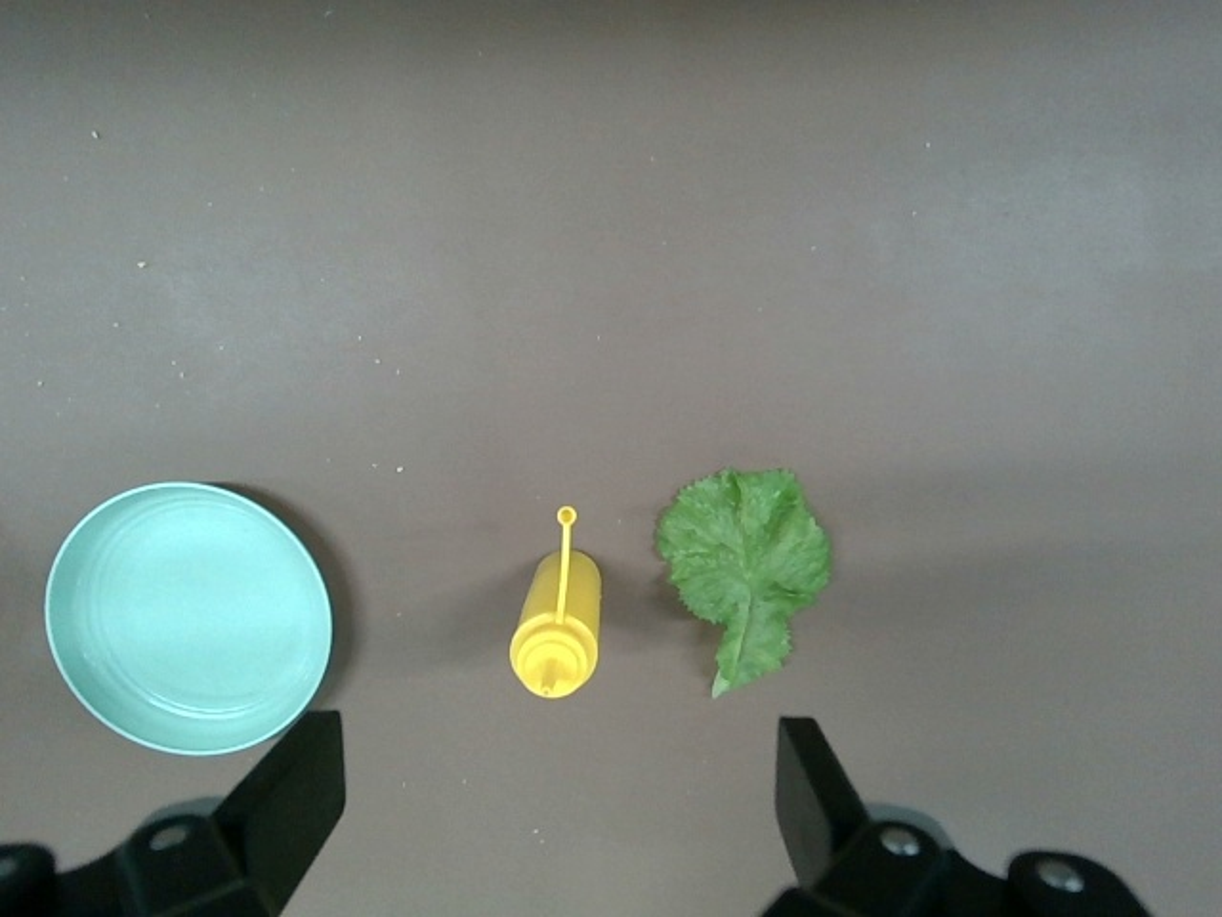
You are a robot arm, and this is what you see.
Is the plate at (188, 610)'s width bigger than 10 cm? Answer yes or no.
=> yes
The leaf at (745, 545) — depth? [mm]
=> 526
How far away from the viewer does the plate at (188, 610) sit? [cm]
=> 53.1
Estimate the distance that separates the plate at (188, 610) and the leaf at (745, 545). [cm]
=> 40.5
